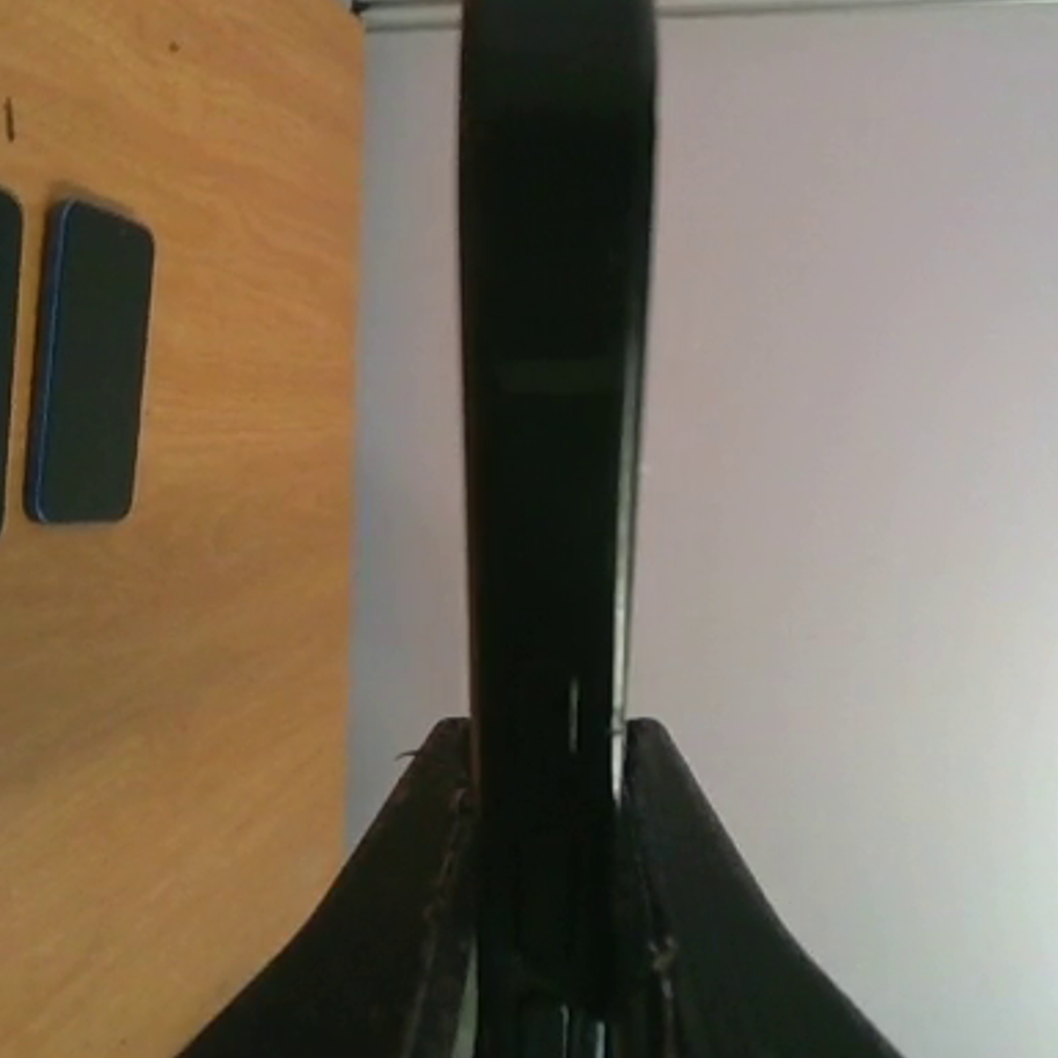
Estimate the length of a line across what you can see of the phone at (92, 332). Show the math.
Physical size ≈ 14.4 cm
Endpoints: (77, 520), (103, 208)
Size in pixels = √((103 − 77)² + (520 − 208)²) = 313 px
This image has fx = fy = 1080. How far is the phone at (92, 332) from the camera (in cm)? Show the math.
Depth = focal length × physical size ÷ size in pixels = 1080 × 14.4 ÷ 313 = 49.7 cm
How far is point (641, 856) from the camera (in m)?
0.068
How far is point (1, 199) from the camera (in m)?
0.431
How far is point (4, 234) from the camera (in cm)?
43.4
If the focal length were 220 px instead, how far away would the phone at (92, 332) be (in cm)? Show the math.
Depth = focal length × physical size ÷ size in pixels = 220 × 14.4 ÷ 313 = 10.1 cm
